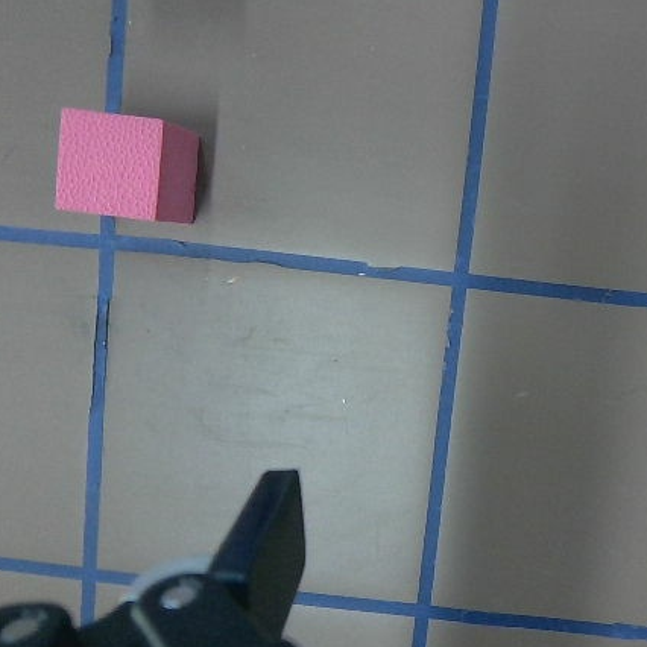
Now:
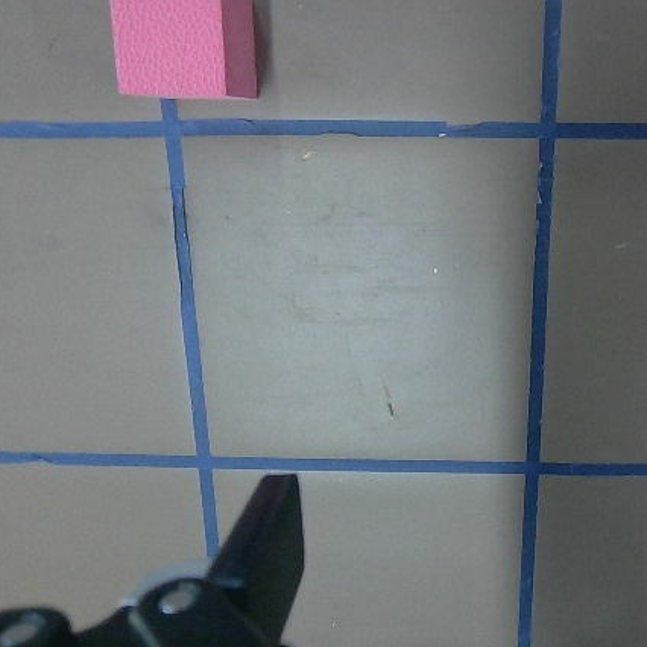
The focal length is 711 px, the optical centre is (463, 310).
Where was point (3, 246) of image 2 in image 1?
out of view
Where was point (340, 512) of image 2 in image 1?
hidden
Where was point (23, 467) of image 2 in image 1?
out of view
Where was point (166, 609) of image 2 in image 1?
on the gripper
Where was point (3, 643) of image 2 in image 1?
on the gripper
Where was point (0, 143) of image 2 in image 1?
out of view
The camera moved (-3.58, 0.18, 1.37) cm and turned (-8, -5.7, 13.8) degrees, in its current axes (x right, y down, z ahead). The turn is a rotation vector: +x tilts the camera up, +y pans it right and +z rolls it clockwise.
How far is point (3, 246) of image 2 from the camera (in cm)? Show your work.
Match in image 1: out of view, so can't triangulate
Estimated depth: about 47.7 cm
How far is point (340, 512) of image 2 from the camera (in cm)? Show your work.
Match in image 1: hidden, so can't triangulate
Estimated depth: about 52.9 cm
